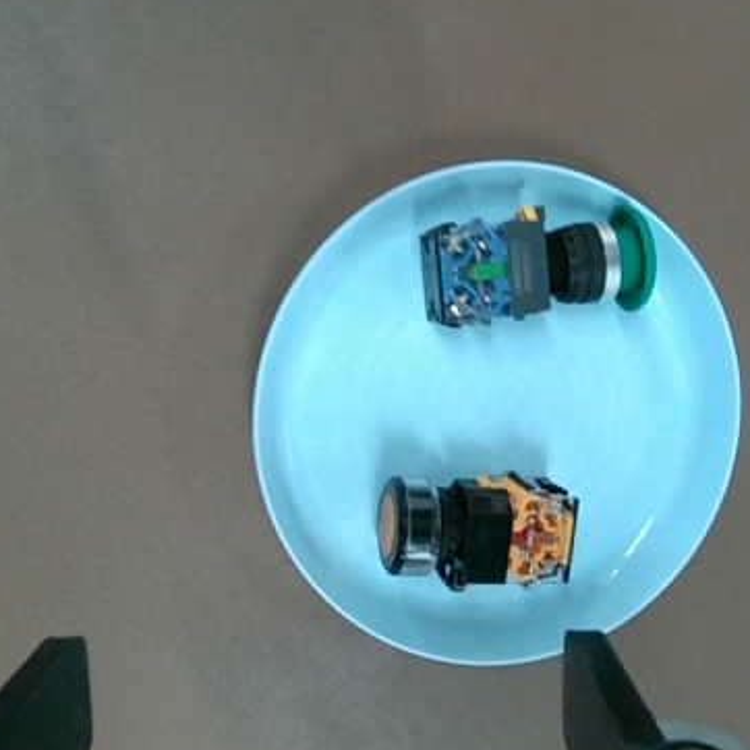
[request] How far is the glossy light-blue round plate located at (608, 400) displaced vertically from the end effector's aim, in the end effector frame? A rough figure will do.
[reply] up 28 millimetres
[request] how far do I still have to push forward to be even with the glossy light-blue round plate located at (608, 400)
A rough figure will do.
[reply] approx. 153 millimetres
[request] How big is the sideways gap from the hand to the glossy light-blue round plate located at (608, 400), and which way? A rough figure will do.
[reply] right 99 millimetres
